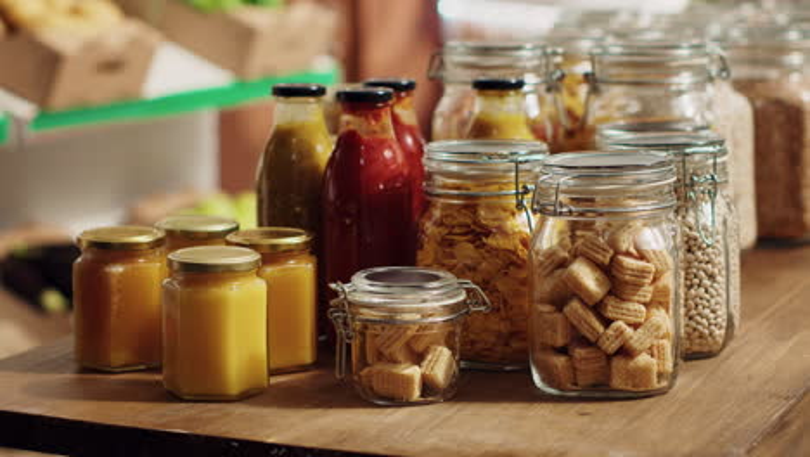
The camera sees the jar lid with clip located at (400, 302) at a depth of 1.5 meters.
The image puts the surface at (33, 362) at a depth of 1.6 meters.
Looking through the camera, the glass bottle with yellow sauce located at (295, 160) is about 1.7 meters away.
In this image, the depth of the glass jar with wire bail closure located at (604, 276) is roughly 1.5 meters.
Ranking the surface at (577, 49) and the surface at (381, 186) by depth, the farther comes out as the surface at (577, 49).
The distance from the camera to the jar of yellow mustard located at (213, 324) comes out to 1.5 meters.
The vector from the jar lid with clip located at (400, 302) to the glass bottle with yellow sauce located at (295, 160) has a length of 0.2 meters.
